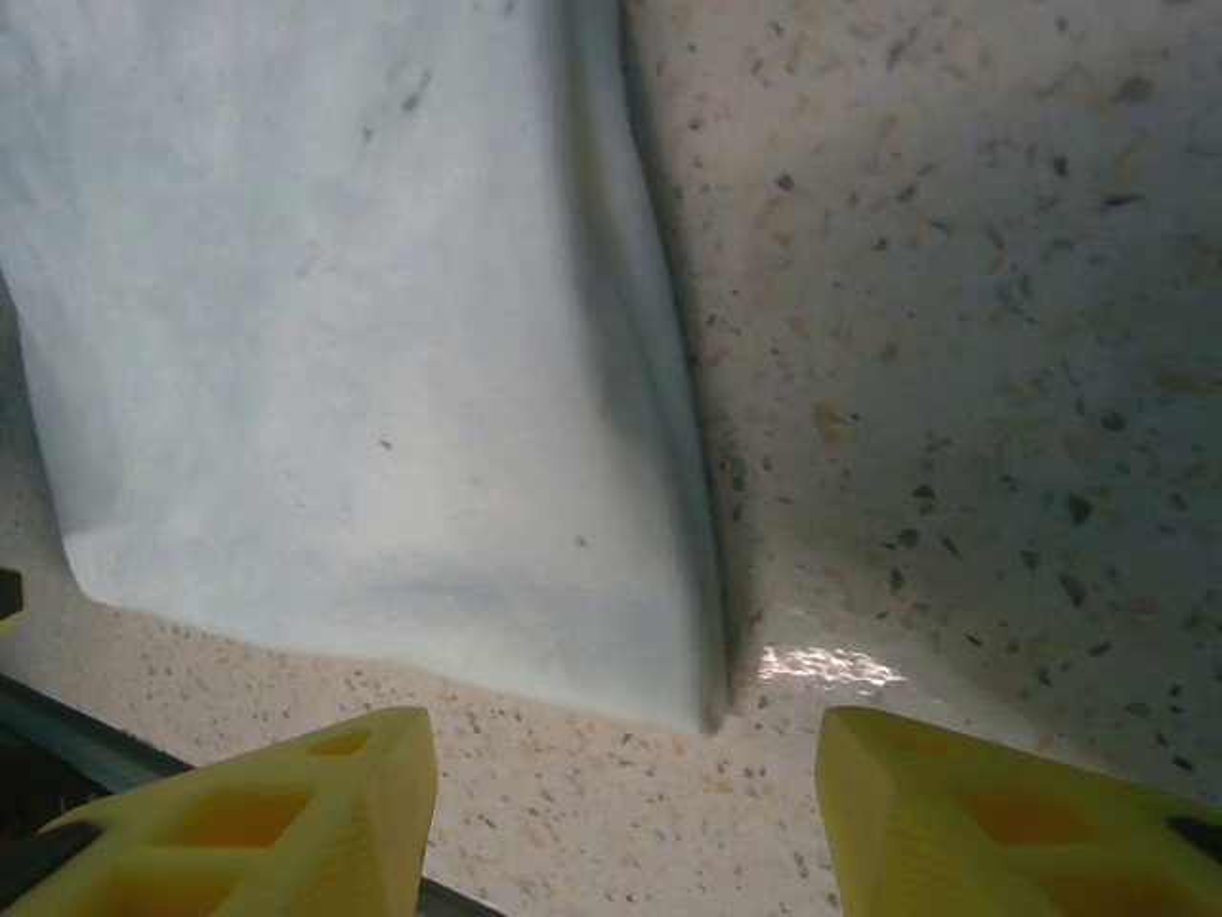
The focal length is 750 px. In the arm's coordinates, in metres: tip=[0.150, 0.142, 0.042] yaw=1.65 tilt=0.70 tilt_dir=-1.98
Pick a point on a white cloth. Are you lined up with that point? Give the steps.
White cloth: pixel (333, 256)
Where the gripper would land if lowered vertically: (753, 652)
Gap right in the image ≈ -0.086 m
Gap up in the image ≈ 0.068 m
Image right, in the arm's axes = (cos(yaw), sin(yaw)) = (cos(1.65), sin(1.65)) = (-0.079, 0.997)
Image up, in the arm's axes = (-sin(yaw), cos(yaw)) = (-0.997, -0.079)
Move = gap right · image right + gap up · image up = -0.086 · (-0.079, 0.997) + 0.068 · (-0.997, -0.079) = (-0.061, -0.091) m
Target = tip + move = (0.150, 0.142) + (-0.061, -0.091) = (0.089, 0.051) m
Length of the move = √((-0.061)² + (-0.091)²) = 0.110 m
Lined up (within 0.02 m)? 0.110 ≥ 0.02, so no
